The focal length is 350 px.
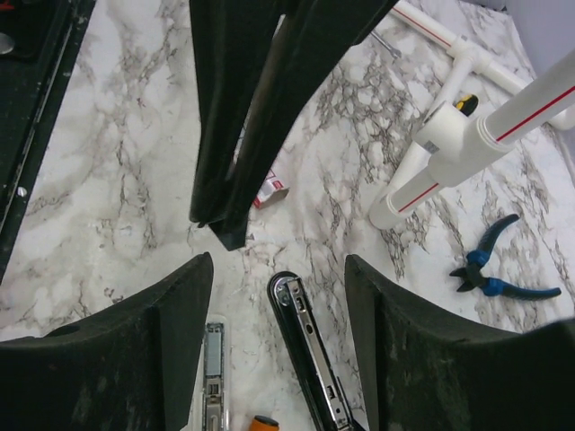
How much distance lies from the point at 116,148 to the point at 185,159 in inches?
2.79

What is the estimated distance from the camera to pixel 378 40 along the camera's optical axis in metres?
0.55

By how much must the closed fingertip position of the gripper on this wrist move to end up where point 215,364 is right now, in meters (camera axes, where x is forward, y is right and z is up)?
(0.140, -0.056, -0.101)

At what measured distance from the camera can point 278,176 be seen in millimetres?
404

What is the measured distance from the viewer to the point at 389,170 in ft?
1.48

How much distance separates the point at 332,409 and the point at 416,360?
27.4cm

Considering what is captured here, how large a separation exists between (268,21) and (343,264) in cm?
33.0

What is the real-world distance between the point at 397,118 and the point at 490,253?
8.56 inches

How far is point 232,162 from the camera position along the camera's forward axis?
0.303 ft

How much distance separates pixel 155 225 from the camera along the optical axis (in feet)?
1.14

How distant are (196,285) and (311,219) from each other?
27.9 cm

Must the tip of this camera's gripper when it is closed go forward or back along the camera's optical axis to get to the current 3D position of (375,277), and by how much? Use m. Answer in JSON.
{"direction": "back", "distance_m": 0.035}

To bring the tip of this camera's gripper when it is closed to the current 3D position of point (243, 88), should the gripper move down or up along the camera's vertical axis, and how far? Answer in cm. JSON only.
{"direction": "up", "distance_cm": 4.8}

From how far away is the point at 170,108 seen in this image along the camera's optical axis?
1.324 ft

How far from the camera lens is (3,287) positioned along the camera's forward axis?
29.2 cm

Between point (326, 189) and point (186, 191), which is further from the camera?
point (326, 189)

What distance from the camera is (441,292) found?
401 millimetres

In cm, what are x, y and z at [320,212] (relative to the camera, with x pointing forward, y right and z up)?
(40.1, 3.4, 0.6)

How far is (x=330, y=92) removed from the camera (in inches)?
18.84

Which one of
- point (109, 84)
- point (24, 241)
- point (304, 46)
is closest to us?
point (304, 46)

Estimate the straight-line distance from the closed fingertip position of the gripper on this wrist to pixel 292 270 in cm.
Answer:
21.9

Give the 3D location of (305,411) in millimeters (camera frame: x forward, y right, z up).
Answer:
(316, 14, -175)

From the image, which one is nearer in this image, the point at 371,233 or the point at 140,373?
the point at 140,373

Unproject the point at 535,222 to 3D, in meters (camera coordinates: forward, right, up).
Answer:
(0.484, 0.340, -0.006)

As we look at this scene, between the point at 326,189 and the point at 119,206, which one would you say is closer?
the point at 119,206

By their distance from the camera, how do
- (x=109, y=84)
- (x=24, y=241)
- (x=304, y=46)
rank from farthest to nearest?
(x=109, y=84)
(x=24, y=241)
(x=304, y=46)

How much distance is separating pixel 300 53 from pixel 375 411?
91 mm
